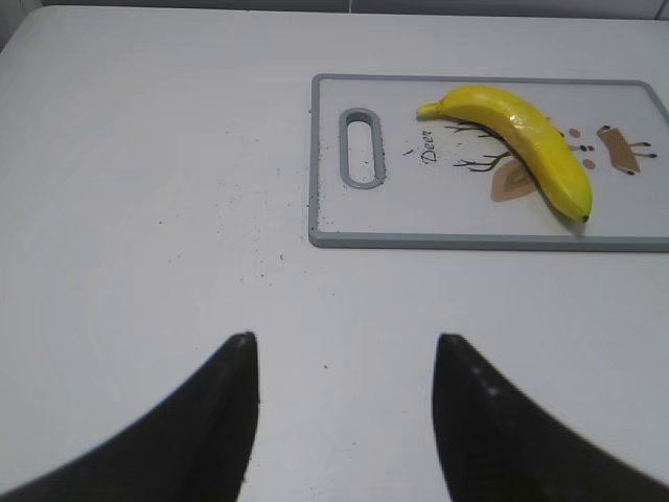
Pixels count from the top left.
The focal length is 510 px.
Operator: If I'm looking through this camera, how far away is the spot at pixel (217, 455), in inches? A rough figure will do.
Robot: 3 inches
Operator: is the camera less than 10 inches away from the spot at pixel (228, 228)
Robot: no
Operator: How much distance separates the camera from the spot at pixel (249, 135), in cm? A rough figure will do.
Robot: 50 centimeters
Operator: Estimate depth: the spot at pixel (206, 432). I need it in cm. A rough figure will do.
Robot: 8 centimeters
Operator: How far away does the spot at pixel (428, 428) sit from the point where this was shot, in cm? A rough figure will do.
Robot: 33 centimeters
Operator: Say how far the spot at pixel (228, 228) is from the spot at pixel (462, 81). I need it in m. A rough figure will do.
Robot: 0.30 meters
